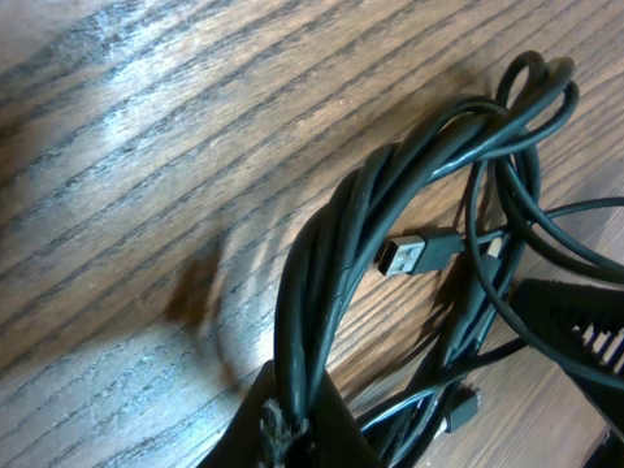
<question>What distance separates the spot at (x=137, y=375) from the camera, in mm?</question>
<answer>98 millimetres.</answer>
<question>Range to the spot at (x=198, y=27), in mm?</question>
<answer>84 millimetres.</answer>
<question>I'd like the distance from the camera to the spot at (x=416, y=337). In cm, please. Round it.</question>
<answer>16 centimetres.</answer>
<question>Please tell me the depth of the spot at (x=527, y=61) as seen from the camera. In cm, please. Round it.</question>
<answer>14 centimetres.</answer>
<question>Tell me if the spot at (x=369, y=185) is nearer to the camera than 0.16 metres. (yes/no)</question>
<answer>Yes.</answer>
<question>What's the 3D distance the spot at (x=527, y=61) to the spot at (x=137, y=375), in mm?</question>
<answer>149 millimetres.</answer>
